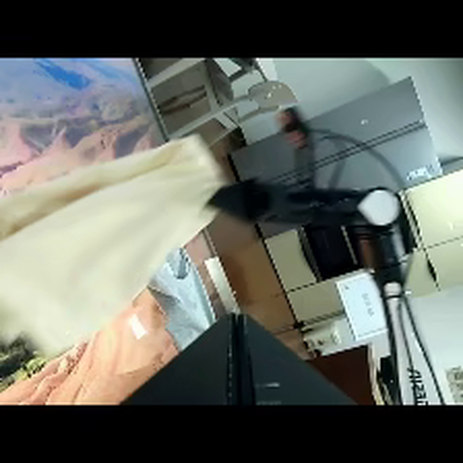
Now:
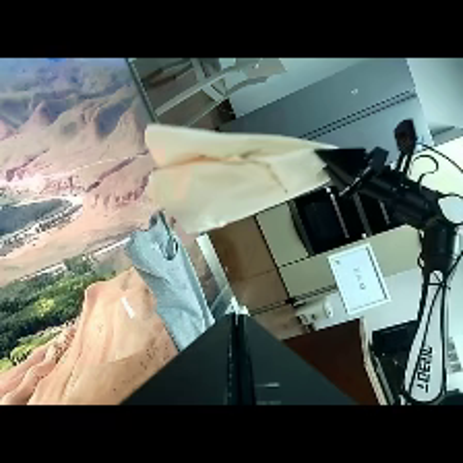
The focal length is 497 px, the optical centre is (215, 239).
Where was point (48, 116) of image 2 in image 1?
[70, 141]
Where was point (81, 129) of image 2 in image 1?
[100, 153]
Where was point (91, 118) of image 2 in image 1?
[110, 143]
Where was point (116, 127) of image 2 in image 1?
[133, 151]
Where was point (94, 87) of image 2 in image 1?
[113, 114]
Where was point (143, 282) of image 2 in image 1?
[154, 300]
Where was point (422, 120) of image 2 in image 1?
[431, 150]
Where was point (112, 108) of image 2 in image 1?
[130, 134]
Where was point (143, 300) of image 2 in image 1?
[153, 318]
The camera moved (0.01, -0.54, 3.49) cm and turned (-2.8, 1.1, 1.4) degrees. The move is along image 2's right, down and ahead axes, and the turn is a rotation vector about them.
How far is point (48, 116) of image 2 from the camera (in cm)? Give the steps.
In image 1: (70, 141)
Lens distortion: small
Corrected for the turn = (70, 141) rotated by (2.8, -1.1, -1.4) degrees = (55, 119)
Parallax in x = 55 − 48 = 7 px, too small to triangulate
Depth by eye ≈ 79.3 cm
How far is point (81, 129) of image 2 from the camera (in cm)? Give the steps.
In image 1: (100, 153)
Lens distortion: small
Corrected for the turn = (100, 153) rotated by (2.8, -1.1, -1.4) degrees = (86, 130)
Parallax in x = 86 − 81 = 5 px, too small to triangulate
Depth by eye ≈ 88.0 cm
